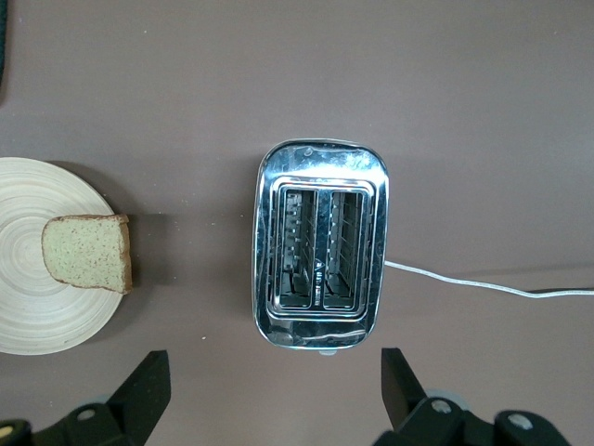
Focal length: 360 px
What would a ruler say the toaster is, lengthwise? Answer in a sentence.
That's around 25.0 cm.
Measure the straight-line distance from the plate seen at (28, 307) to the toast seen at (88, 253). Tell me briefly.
Best guess: 15.3 cm.
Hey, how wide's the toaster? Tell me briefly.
15.6 cm wide.
